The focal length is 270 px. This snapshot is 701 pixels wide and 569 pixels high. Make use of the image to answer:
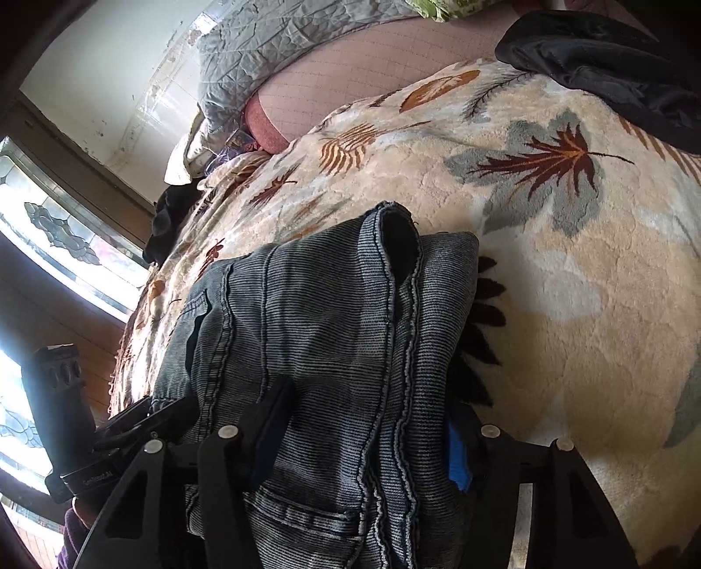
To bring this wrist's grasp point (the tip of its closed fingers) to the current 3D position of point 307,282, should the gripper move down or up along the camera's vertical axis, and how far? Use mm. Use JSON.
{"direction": "up", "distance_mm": 49}

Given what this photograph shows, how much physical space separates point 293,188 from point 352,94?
31.0cm

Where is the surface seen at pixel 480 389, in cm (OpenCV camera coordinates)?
(5.5, 3.6, 10.6)

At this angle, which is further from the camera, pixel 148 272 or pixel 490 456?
pixel 148 272

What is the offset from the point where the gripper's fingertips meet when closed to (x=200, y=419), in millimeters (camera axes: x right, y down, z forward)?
(-93, 29, 2)

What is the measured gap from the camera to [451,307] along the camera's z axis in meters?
0.106

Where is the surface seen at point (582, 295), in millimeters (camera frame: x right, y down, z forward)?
(106, -6, 93)

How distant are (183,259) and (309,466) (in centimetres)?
49.5

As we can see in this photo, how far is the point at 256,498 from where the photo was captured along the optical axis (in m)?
0.091

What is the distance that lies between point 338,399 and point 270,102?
0.676m

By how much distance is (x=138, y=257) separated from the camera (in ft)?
3.194

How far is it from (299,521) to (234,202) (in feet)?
1.874

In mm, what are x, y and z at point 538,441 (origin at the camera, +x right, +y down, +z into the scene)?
(74, 54, 81)

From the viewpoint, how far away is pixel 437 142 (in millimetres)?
192

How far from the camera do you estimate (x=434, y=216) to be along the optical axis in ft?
0.562

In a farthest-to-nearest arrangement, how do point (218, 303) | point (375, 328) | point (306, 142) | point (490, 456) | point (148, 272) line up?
point (148, 272) > point (306, 142) > point (218, 303) > point (375, 328) > point (490, 456)

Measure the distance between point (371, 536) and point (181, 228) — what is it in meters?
0.922

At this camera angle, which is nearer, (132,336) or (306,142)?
(306,142)

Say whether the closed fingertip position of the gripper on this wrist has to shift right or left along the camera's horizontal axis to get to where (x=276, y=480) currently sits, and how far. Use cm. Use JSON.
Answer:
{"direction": "left", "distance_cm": 3.5}

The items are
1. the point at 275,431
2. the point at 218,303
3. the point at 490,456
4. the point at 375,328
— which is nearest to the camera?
the point at 490,456

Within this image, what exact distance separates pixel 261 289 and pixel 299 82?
58.1 cm

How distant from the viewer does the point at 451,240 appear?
0.396 feet

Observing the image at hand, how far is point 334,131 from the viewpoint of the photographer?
1.293ft

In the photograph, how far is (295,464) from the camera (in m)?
0.099

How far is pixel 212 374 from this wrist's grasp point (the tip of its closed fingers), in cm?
8.3

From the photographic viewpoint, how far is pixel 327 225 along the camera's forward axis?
243 millimetres

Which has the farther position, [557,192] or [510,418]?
[557,192]
